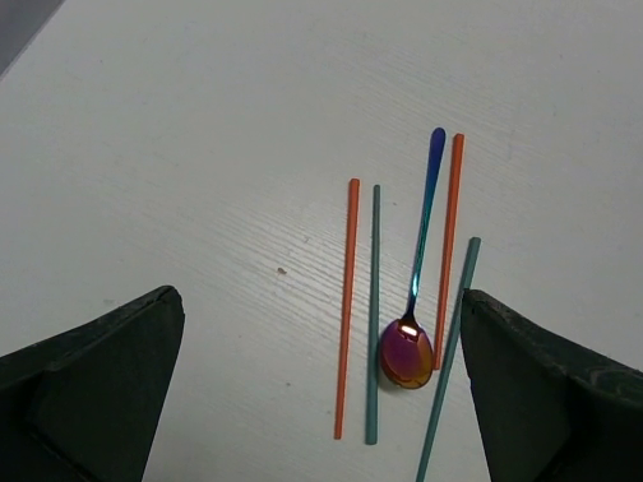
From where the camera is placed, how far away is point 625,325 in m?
0.386

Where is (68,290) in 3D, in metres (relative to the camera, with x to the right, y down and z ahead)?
(-0.173, 0.034, 0.346)

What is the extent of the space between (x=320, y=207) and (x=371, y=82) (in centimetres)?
11.8

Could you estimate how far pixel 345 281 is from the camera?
36.7 cm

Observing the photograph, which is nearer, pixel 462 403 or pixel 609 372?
pixel 609 372

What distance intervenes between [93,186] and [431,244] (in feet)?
0.830

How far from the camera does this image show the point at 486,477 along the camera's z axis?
0.346m

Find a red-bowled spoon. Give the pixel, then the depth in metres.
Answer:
(407, 352), 0.338 metres

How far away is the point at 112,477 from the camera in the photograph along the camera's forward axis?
0.106 metres

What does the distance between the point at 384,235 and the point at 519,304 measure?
11.7 centimetres

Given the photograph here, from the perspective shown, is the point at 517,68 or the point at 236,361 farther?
the point at 517,68

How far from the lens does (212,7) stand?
41.3cm

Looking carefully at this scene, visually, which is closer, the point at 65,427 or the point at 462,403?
the point at 65,427

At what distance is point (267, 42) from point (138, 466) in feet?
1.187

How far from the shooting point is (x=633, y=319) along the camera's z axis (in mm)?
388

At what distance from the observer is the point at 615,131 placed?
1.407ft

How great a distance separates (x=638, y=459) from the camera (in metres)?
0.059

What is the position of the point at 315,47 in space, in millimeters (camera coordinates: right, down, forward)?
(-5, -160, 414)
